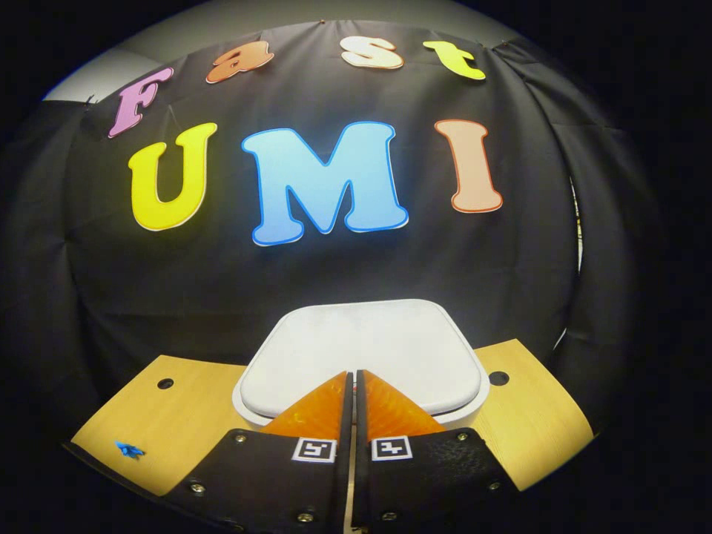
Judge whether the spot at pixel 432,235 lies more than 300 mm away from the camera.
Yes.
Judge whether the spot at pixel 203,253 lies more than 700 mm away from the camera.
No.
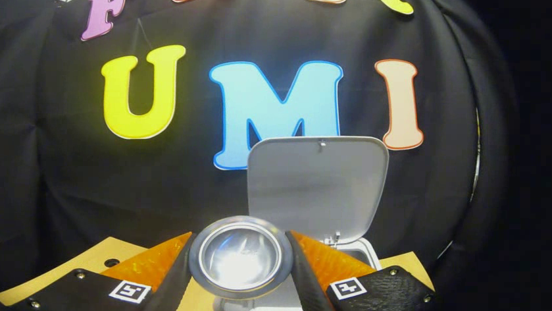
Judge whether the spot at pixel 119,190 lies more than 300 mm away from the camera.
Yes.
Judge whether the spot at pixel 281,105 lies more than 350 mm away from the camera.
Yes.
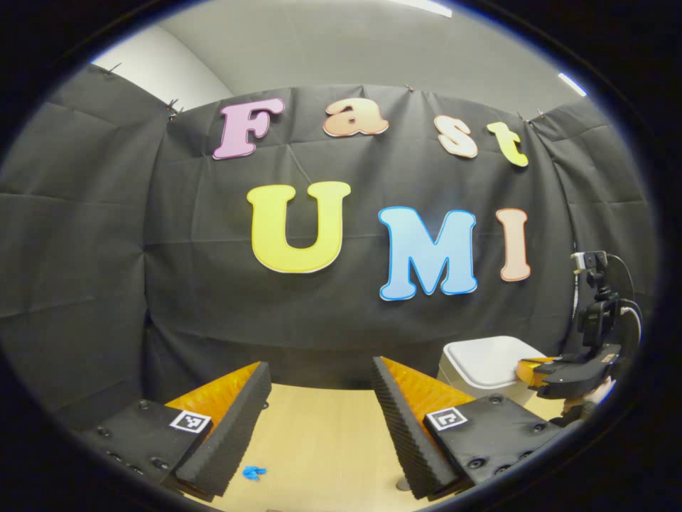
Judge whether the spot at pixel 408,222 lies more than 400 mm away from the camera.
Yes.
Judge whether the spot at pixel 468,124 lies more than 500 mm away from the camera.
Yes.
